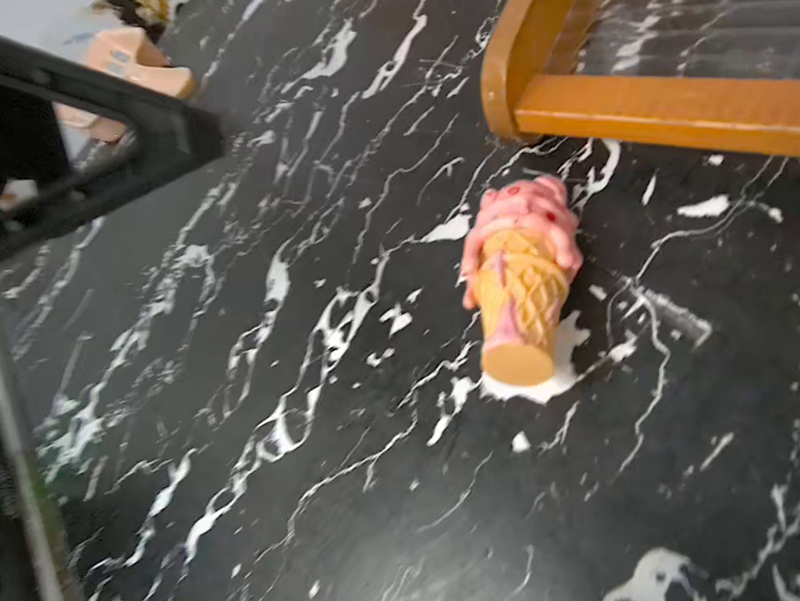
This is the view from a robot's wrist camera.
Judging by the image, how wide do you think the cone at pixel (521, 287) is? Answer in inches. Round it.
I'd put it at 1 inch.

